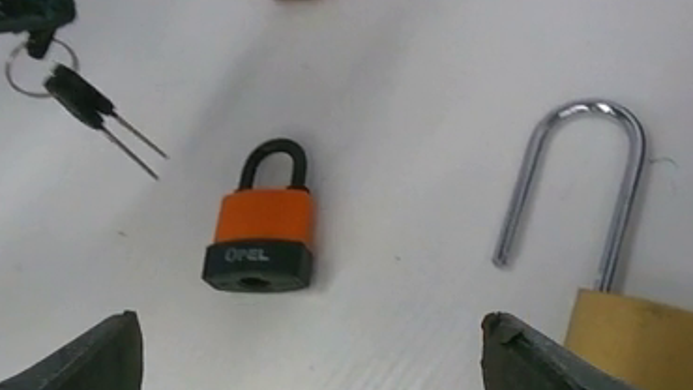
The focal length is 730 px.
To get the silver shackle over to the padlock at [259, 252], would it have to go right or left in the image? Left
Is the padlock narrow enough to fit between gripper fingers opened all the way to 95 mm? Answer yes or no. Yes
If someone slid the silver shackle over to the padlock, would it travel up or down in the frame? Down
